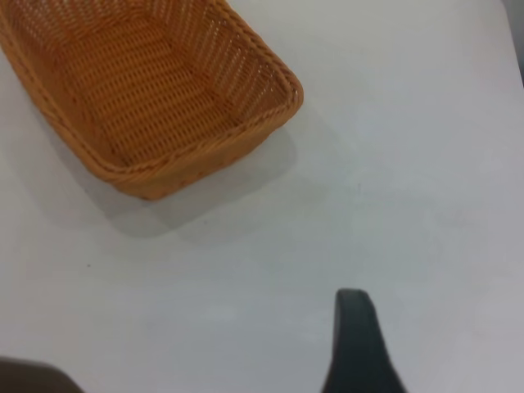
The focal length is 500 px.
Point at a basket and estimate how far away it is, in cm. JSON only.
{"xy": [160, 90], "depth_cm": 54.1}
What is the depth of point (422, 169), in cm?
52.6
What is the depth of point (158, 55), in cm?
56.6
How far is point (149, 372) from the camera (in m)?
0.40
